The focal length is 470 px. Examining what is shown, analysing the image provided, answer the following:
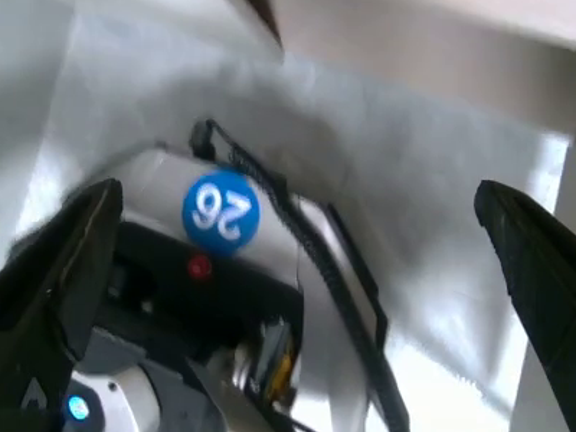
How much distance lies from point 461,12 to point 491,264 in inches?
19.83

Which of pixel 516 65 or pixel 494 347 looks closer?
pixel 516 65

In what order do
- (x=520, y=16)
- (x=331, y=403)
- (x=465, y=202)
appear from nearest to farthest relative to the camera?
(x=520, y=16) < (x=331, y=403) < (x=465, y=202)

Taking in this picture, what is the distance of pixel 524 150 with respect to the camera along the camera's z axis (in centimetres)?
69.9

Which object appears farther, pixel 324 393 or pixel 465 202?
pixel 465 202

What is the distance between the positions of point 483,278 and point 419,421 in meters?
0.250

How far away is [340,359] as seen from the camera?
54.1 cm

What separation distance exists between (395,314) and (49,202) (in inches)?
26.58

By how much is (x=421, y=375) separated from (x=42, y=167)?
0.782m

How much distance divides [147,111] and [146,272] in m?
0.355

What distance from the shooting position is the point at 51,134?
878 mm

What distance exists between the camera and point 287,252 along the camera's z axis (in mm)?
541

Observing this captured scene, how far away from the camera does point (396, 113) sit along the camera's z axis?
2.406 feet

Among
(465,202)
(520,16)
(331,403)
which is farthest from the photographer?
(465,202)

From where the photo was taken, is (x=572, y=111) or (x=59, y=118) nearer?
(x=572, y=111)

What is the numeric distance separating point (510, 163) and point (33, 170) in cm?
85.0

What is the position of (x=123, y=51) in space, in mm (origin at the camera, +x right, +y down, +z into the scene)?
(-299, -299, 827)

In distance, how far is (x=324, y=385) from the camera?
0.551m

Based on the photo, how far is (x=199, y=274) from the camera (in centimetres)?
56.3

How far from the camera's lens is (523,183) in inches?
27.71

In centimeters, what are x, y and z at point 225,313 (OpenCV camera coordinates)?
(-7.7, 11.8, 57.2)

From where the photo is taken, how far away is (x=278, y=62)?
76.2 centimetres

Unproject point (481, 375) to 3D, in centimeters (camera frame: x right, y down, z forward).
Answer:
(29.7, 24.4, 73.6)
